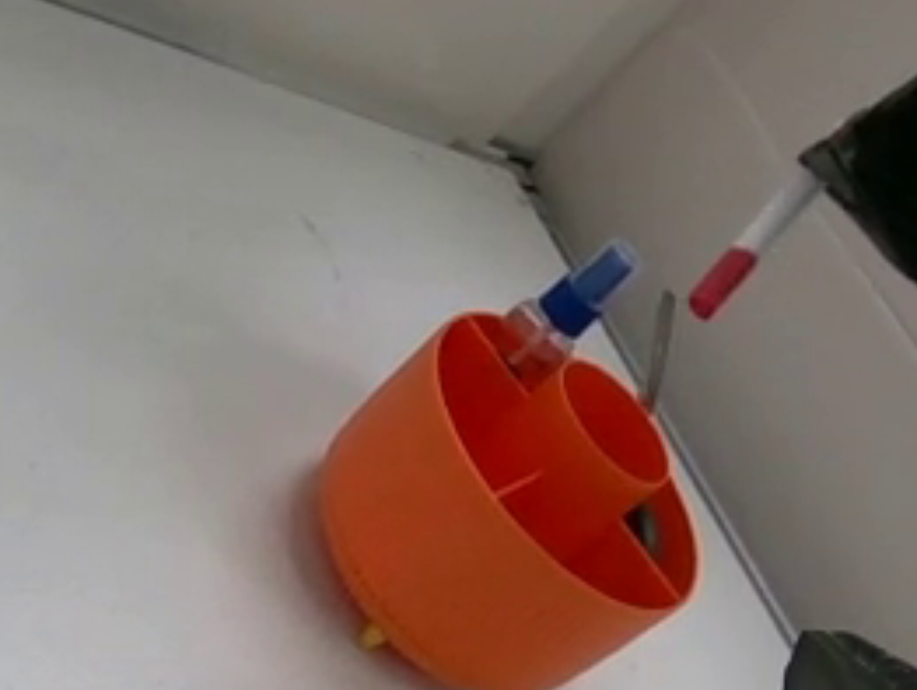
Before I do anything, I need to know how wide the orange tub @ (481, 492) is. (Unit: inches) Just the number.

5.5

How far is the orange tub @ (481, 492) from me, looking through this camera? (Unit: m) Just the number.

0.504

